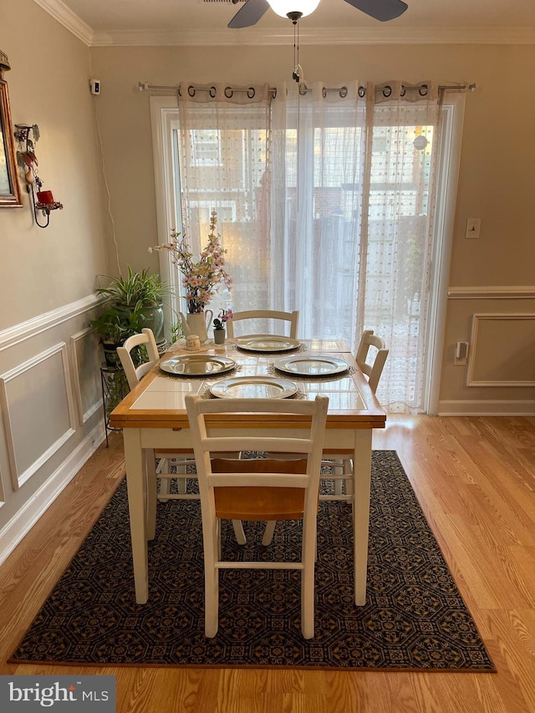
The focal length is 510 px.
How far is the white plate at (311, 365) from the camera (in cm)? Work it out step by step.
Edges: (274, 366), (349, 366)
Actual size ≈ 33.4 cm
Size in the image = 349 − 274 = 75 px
Depth = focal length × actual size / size in the image = 510 × 33.4 / 75 = 227.1 cm
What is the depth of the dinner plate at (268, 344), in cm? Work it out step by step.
Edges: (235, 344), (301, 344)
Actual size ≈ 34.5 cm
Size in the image = 301 − 235 = 66 px
Depth = focal length × actual size / size in the image = 510 × 34.5 / 66 = 266.6 cm
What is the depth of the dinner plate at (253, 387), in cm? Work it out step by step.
Edges: (209, 388), (298, 388)
Actual size ≈ 34.3 cm
Size in the image = 298 − 209 = 89 px
Depth = focal length × actual size / size in the image = 510 × 34.3 / 89 = 196.6 cm
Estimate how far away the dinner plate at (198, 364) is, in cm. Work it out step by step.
Edges: (159, 366), (237, 366)
Actual size ≈ 34.5 cm
Size in the image = 237 − 159 = 78 px
Depth = focal length × actual size / size in the image = 510 × 34.5 / 78 = 225.6 cm
